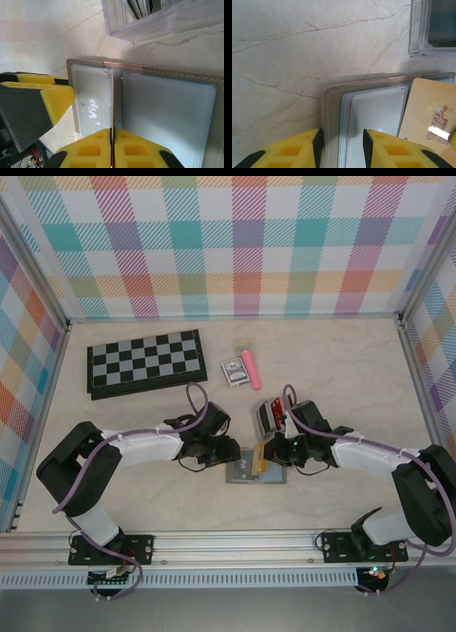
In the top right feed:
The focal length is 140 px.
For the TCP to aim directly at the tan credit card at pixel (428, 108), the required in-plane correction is 0.069 m right and 0.007 m up.
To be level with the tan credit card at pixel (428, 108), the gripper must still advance 0.022 m.
